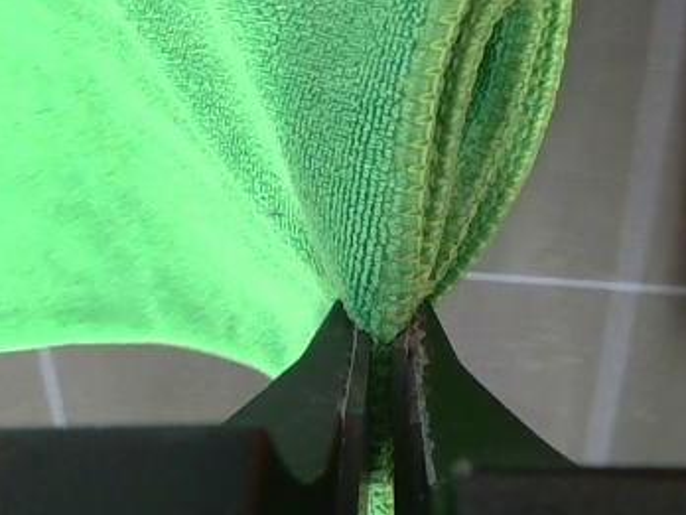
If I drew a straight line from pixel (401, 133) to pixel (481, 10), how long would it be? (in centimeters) I get 2.9 centimeters.
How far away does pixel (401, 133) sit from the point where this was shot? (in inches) Depth: 4.7 inches.
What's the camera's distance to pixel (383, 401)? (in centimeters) Maybe 10.1 centimeters.
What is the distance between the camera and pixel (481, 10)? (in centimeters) Estimated at 12.8 centimeters.
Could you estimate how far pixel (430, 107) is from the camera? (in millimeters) Around 119 millimeters.
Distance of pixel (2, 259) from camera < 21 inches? Yes.
